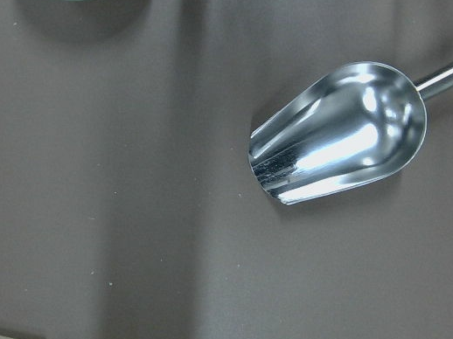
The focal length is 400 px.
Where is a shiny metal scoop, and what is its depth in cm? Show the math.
Pixel: (351, 130)
Endpoints: (362, 62), (399, 168)
Size in pixels = √((399 − 362)² + (168 − 62)²) = 112 px
Real size ≈ 9.2 cm
Depth = focal length × real size / size in pixels = 400 × 9.2 / 112 = 32.9 cm
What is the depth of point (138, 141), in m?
0.375
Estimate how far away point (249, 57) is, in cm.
37.4
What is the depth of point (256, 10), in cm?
37.6
